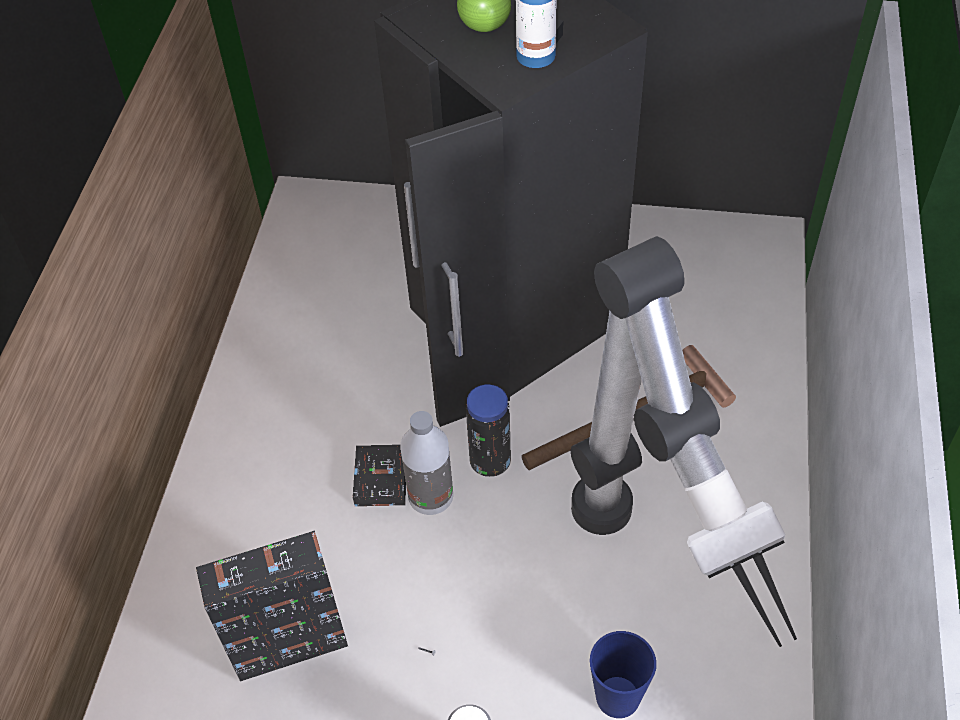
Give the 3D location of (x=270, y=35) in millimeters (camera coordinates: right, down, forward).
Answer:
(-332, -514, 1899)

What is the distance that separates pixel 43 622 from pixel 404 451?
0.51 meters

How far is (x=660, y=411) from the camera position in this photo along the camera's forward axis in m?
1.31

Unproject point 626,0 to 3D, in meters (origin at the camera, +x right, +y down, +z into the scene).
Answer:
(0.214, -0.525, 1.750)

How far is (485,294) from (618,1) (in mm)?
500

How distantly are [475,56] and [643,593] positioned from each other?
73.9 centimetres

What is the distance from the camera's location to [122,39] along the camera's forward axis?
3602mm

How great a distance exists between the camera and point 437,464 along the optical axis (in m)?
1.61

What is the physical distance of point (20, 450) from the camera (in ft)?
4.71

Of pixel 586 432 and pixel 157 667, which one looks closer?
pixel 157 667

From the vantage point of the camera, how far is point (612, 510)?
1661 mm

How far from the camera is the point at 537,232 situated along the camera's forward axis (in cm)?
159.1

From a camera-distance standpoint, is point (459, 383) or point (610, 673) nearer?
point (610, 673)

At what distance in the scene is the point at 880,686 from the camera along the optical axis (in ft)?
4.37

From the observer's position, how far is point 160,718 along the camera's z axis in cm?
153.7

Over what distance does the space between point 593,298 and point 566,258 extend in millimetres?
140

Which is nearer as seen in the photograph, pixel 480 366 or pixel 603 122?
pixel 603 122

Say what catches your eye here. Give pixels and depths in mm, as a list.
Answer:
- cup (621, 672): 1536 mm
